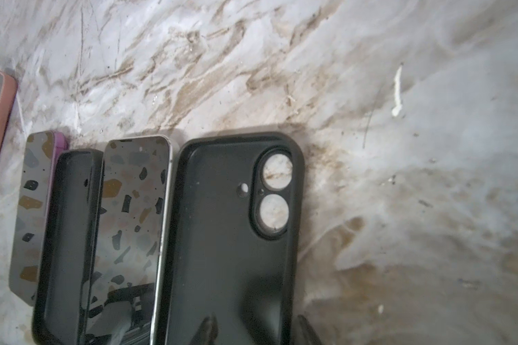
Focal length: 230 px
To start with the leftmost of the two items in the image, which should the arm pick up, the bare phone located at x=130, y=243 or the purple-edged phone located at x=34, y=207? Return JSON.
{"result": "the purple-edged phone"}
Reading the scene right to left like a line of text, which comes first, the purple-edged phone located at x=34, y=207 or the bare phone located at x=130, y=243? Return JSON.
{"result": "the bare phone"}
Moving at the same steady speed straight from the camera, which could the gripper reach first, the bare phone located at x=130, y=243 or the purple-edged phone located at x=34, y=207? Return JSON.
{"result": "the bare phone"}
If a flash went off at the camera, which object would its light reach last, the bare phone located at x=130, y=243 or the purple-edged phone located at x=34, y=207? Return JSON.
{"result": "the purple-edged phone"}
